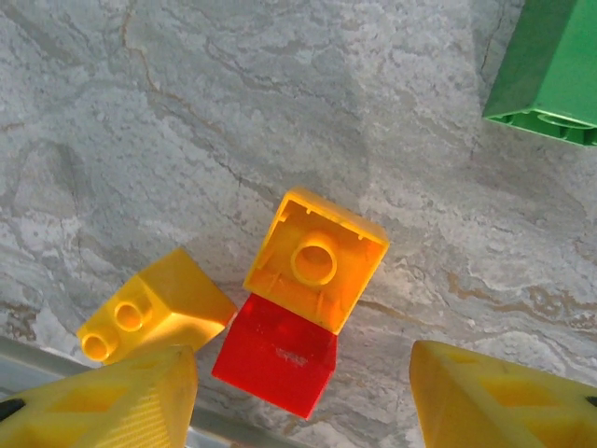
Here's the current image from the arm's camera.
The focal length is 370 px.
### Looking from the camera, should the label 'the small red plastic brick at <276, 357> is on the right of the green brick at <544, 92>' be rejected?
yes

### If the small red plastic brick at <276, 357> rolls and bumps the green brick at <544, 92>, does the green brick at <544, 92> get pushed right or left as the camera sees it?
right

